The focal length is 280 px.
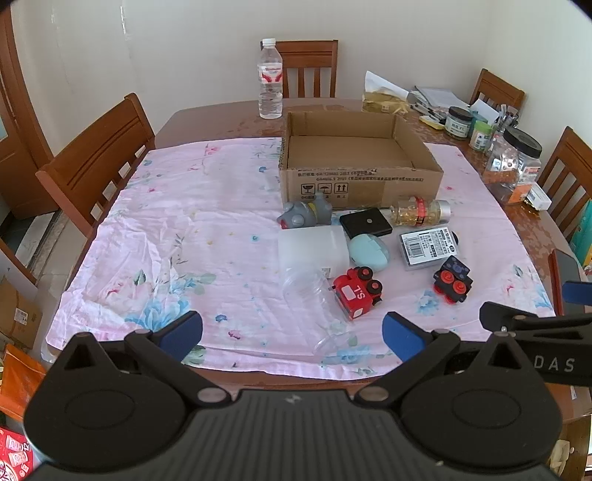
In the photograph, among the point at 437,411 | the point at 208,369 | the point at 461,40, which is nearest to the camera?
the point at 437,411

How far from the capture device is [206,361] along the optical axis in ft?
0.891

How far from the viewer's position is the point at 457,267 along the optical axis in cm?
31.5

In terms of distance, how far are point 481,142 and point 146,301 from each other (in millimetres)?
810

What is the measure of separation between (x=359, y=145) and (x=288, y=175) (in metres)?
0.250

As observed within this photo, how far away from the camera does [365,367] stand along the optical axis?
0.868ft

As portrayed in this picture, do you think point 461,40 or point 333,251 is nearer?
point 333,251

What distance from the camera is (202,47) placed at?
108.5 centimetres

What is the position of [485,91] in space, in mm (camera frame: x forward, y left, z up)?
(1106, -1107, 905)

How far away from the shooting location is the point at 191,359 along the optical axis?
10.71 inches

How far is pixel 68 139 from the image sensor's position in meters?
1.313

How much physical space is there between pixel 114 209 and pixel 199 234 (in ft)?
0.694

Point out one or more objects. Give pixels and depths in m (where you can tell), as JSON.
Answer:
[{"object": "empty cardboard box", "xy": [359, 159], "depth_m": 0.506}, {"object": "grey mouse toy", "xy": [305, 215], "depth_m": 0.370}, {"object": "white box", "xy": [313, 248], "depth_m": 0.325}, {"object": "pink floral cloth", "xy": [192, 241], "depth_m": 0.387}, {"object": "water bottle", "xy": [270, 89]}, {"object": "red toy train", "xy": [357, 292], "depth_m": 0.299}]

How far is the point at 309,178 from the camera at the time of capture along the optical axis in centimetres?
37.9

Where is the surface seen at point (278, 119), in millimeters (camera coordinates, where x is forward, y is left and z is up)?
(671, 39, 340)

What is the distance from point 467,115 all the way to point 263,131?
549 millimetres

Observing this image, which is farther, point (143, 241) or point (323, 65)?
point (323, 65)

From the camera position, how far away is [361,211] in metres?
0.413
